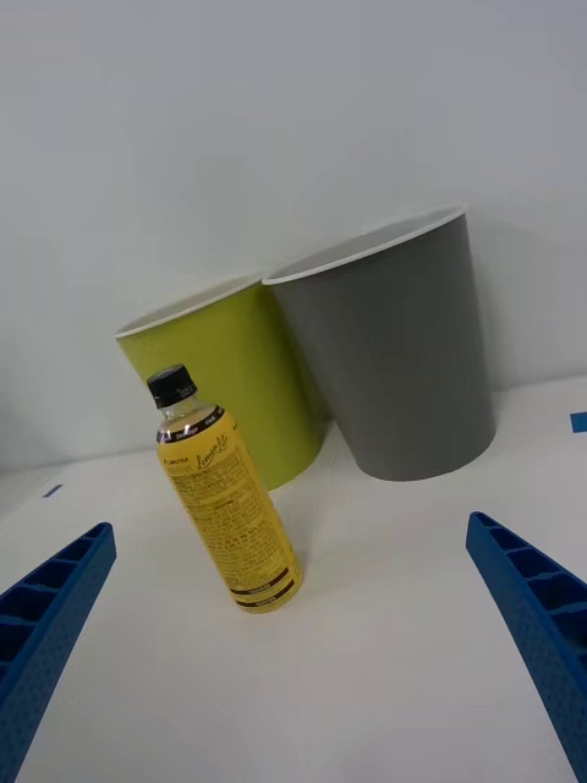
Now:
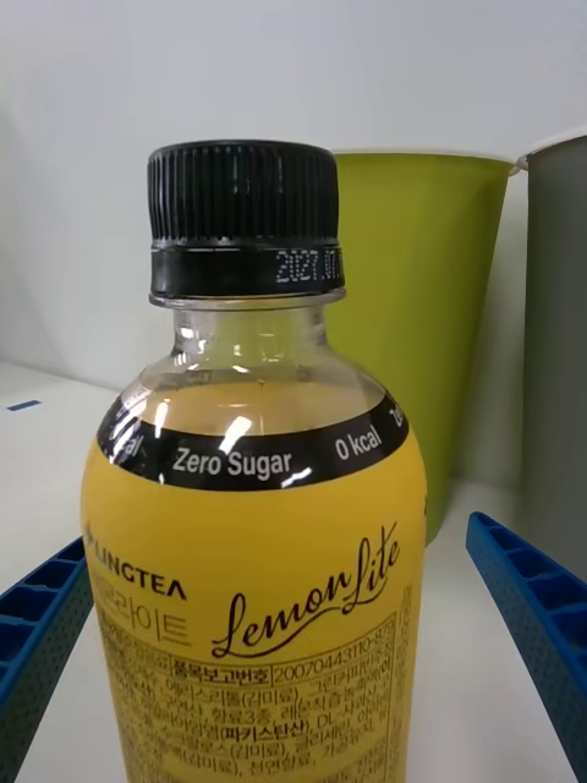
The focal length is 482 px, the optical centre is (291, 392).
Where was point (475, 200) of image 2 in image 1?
[253, 301]
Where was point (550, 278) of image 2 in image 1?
[289, 328]
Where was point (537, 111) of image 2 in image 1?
[278, 228]
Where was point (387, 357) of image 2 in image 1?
[245, 381]
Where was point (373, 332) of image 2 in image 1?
[234, 373]
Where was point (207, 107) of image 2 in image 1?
[103, 266]
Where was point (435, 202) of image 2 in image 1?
[235, 313]
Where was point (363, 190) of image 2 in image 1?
[203, 322]
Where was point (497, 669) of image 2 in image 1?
[343, 491]
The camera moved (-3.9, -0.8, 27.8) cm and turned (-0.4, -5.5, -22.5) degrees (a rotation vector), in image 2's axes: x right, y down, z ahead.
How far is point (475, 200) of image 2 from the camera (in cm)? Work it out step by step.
Match in image 1: (253, 301)
Lens distortion: small
With the camera's turn undone = (253, 301) rotated by (0.4, 5.5, 22.5) degrees = (337, 299)
Shift in x = 337 - 475 = -138 px
Pixels from centre = 337 - 291 = 46 px
Depth = (focal length * move right - pixels from centre * move ahead) / shift = (482 * (-3.9) - 46 * 27.8) / (-138) = (-1879.8 - 1278.8) / (-138) = -3158.6 / (-138) = 22.9 cm
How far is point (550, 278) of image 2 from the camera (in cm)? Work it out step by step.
Match in image 1: (289, 328)
Lens distortion: small
With the camera's turn undone = (289, 328) rotated by (0.4, 5.5, 22.5) degrees = (360, 337)
Shift in x = 360 - 550 = -190 px
Pixels from centre = 360 - 291 = 69 px
Depth = (focal length * move right - pixels from centre * move ahead) / shift = (482 * (-3.9) - 69 * 27.8) / (-190) = (-1879.8 - 1918.2) / (-190) = -3798 / (-190) = 20.0 cm
